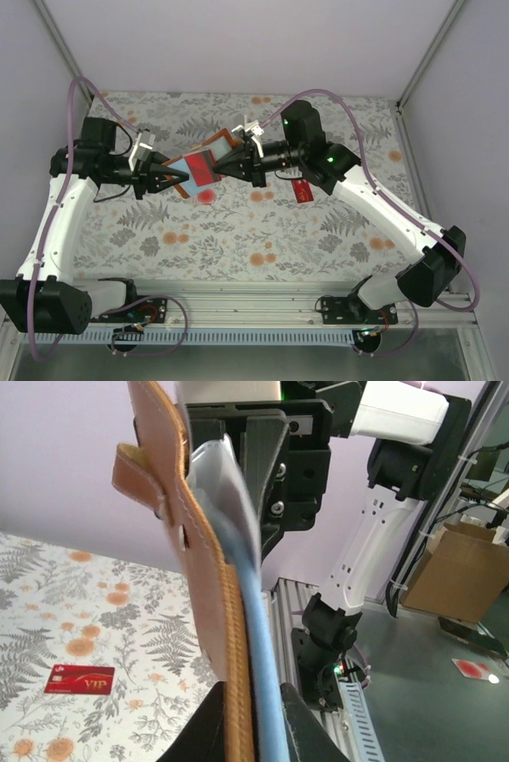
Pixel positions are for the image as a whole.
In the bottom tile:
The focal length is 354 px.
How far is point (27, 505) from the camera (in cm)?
82.6
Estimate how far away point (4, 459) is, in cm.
77.5
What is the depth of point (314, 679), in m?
0.612
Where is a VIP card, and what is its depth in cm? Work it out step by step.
Location: (79, 679)
Edge pixels: (48, 679), (112, 680)
Size in pixels = sqrt((112 - 48)^2 + (680 - 679)^2) = 64 px
True size: about 8.7 cm
Distance from the camera = focal length * true size / size in pixels = 354 * 8.7 / 64 = 48.1 cm
